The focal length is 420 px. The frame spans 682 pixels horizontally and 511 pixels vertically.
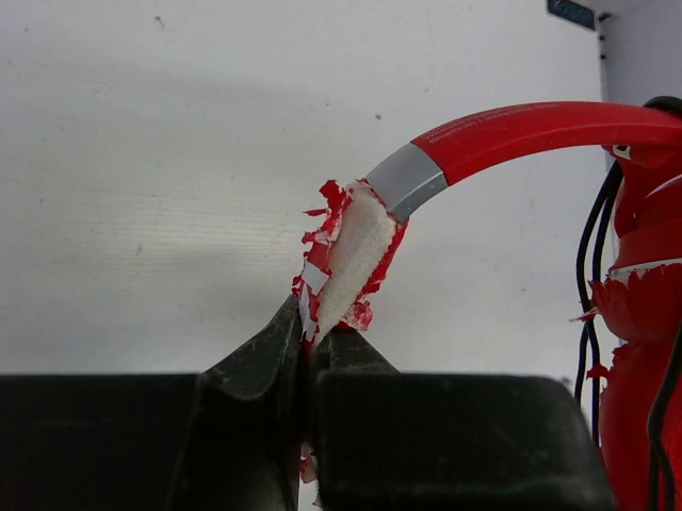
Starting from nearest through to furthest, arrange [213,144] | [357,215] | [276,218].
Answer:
1. [357,215]
2. [213,144]
3. [276,218]

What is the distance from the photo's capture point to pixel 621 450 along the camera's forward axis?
0.143 metres

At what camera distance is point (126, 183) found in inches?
12.14

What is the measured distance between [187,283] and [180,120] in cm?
12.9

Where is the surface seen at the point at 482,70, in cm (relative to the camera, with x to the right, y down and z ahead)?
(17.4, -22.1, 48.5)

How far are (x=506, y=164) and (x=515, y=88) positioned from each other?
9.9 cm

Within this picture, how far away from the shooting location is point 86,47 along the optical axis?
0.985ft

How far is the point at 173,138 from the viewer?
0.325 m

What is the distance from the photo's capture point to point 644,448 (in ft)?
0.453

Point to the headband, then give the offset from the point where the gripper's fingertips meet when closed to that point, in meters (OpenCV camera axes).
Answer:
(352, 261), offset (0.010, -0.016, -0.055)

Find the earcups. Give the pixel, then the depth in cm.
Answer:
(639,320), 12.7 cm

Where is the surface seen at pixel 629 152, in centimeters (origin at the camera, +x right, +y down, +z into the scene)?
(8.4, -3.0, 11.8)

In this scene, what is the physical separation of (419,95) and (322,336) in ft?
1.311

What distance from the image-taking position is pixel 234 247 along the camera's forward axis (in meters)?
0.344

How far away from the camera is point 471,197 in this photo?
0.468m

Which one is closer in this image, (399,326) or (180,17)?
(180,17)

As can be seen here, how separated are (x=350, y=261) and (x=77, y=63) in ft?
1.017

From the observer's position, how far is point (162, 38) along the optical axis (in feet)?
1.065

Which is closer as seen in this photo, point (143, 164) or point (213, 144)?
point (143, 164)

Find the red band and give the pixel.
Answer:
(533, 128)
